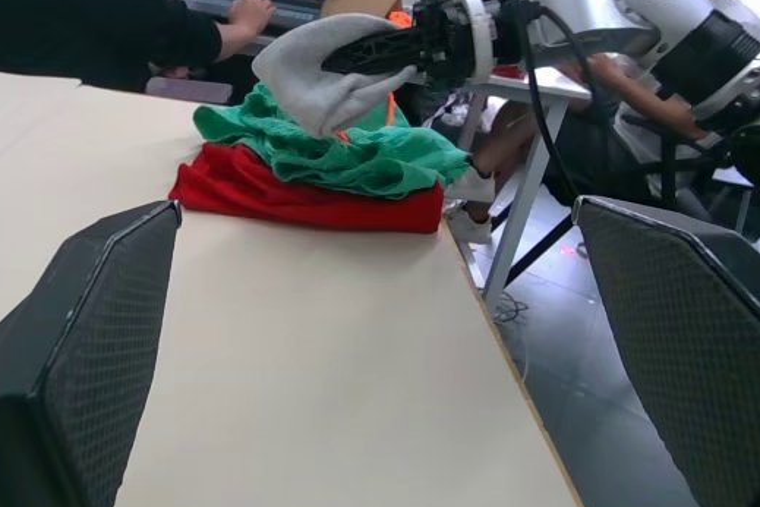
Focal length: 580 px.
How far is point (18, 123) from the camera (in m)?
0.540
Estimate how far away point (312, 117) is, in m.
0.391
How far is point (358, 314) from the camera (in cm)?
36.6
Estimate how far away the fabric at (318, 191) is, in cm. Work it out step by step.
Actual span: about 21.8 cm
Edge pixels: (179, 172), (442, 209)
Apparent span = sqrt((442 - 179)^2 + (209 - 172)^2) = 266 px
Depth = focal length * actual span / apparent span = 580 * 21.8 / 266 = 47.5 cm
